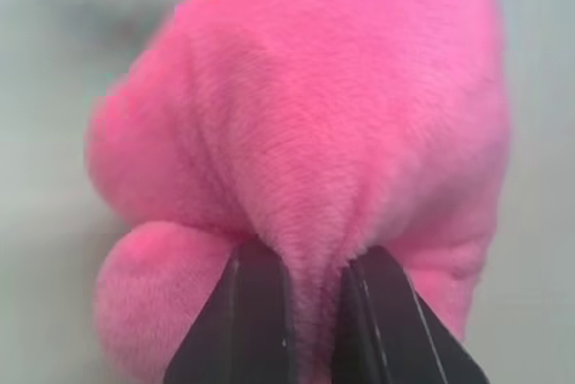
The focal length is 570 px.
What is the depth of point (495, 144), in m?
0.09
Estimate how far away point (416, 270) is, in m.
0.10
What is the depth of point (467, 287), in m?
0.11
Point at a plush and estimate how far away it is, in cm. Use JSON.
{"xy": [312, 109], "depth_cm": 8.3}
